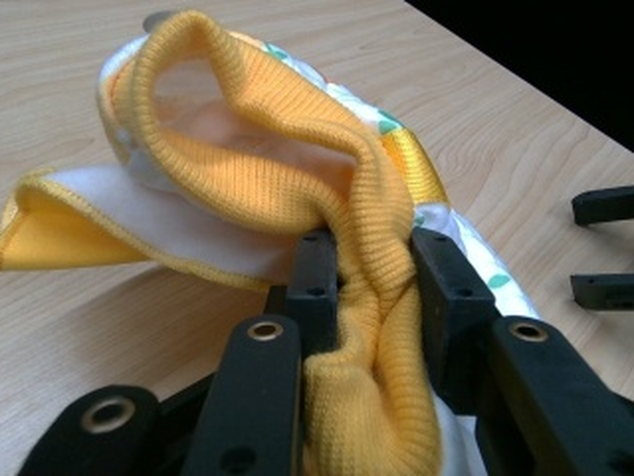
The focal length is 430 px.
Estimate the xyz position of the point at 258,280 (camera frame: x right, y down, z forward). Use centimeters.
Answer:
(-1.8, 1.3, 13.5)

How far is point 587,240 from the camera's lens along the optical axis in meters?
0.29

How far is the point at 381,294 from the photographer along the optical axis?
0.09 meters

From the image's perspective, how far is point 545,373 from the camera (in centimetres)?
6.0

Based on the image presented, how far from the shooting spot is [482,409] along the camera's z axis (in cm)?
7.5

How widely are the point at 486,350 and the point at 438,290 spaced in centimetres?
1.3

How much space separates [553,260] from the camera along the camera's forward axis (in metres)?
0.27

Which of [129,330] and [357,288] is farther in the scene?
[129,330]

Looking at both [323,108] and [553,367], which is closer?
[553,367]

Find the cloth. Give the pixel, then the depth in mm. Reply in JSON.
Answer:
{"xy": [207, 169], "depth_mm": 101}

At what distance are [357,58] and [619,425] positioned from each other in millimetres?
367

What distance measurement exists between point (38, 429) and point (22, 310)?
0.175 feet

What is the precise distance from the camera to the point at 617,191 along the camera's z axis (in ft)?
0.90

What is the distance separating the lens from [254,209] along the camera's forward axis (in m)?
0.10

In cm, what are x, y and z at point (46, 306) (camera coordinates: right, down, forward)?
(-12.0, 3.0, 19.4)

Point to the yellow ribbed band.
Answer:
[375, 298]

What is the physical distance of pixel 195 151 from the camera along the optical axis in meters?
0.10

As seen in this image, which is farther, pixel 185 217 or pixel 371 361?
pixel 185 217

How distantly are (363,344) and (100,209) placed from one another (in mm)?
77
